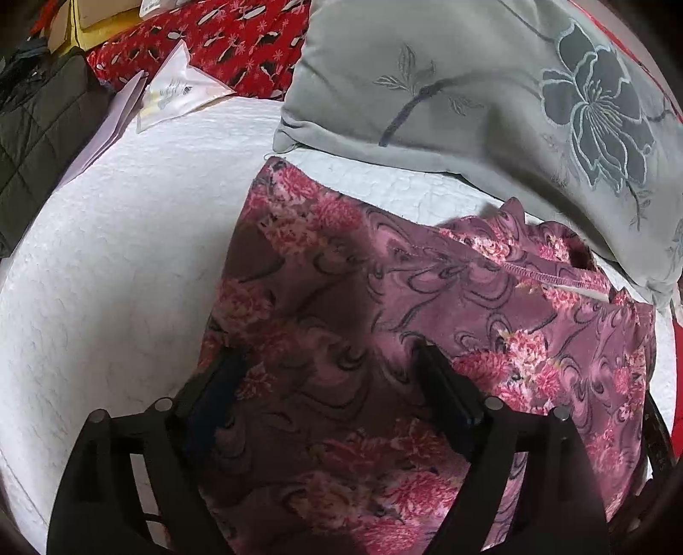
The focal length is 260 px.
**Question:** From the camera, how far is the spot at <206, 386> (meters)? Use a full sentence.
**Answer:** From the lens, the spot at <206, 386> is about 0.077 meters away.

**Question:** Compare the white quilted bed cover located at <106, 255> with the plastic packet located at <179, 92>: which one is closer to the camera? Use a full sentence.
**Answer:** Out of the white quilted bed cover located at <106, 255> and the plastic packet located at <179, 92>, closest to the camera is the white quilted bed cover.

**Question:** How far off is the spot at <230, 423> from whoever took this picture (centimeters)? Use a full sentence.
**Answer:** The spot at <230, 423> appears at a camera distance of 8.4 centimeters.

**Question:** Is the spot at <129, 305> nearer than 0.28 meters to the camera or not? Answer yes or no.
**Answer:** yes

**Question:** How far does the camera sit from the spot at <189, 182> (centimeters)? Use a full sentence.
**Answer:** Seen from the camera, the spot at <189, 182> lies at a depth of 17.8 centimeters.

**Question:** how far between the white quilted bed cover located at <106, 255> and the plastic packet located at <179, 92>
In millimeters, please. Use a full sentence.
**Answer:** The white quilted bed cover located at <106, 255> and the plastic packet located at <179, 92> sit about 298 millimeters from each other.

